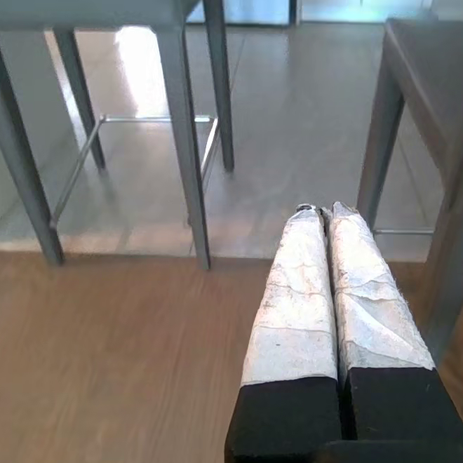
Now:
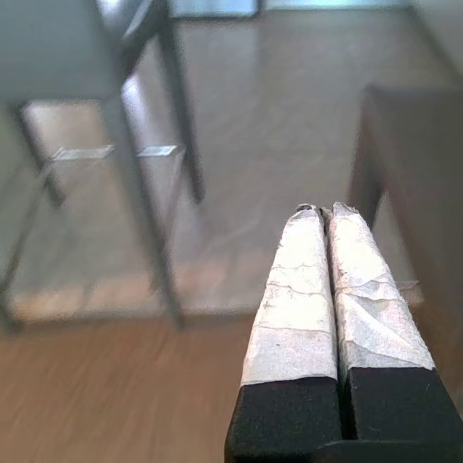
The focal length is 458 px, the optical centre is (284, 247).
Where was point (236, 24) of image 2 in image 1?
[270, 32]
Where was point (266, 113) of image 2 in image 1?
[295, 103]
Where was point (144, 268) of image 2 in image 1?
[177, 220]
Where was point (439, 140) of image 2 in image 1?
[449, 46]
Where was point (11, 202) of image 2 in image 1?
[59, 163]
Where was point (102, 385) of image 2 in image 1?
[135, 309]
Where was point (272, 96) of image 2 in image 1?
[301, 90]
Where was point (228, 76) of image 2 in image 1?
[261, 72]
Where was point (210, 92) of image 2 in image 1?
[244, 84]
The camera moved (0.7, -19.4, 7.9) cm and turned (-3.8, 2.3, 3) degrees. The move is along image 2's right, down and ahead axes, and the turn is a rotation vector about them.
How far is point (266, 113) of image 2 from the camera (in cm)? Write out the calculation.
Match in image 1: (295, 103)
Lens distortion: small
Corrected for the turn = (295, 103) rotated by (3.8, -2.3, -3) degrees = (268, 69)
Parallax in y = 69 − 113 = -44 px
Pixels from centre = 69 − 247 = -178 px
Depth = (focal length × move down − pixels from centre × move ahead) / parallax = (458 × (-19.4) − (-178) × 7.9) / (-44) = (-8885.2 − (-1406.2)) / (-44) = -7479 / (-44) = 170.0 cm
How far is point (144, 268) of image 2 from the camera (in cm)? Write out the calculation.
Match in image 1: (177, 220)
Lens distortion: small
Corrected for the turn = (177, 220) rotated by (3.8, -2.3, -3) degrees = (155, 195)
Parallax in y = 195 − 268 = -73 px
Pixels from centre = 195 − 247 = -52 px
Depth = (focal length × move down − pixels from centre × move ahead) / parallax = (458 × (-19.4) − (-52) × 7.9) / (-73) = (-8885.2 − (-410.8)) / (-73) = -8474.4 / (-73) = 116.1 cm
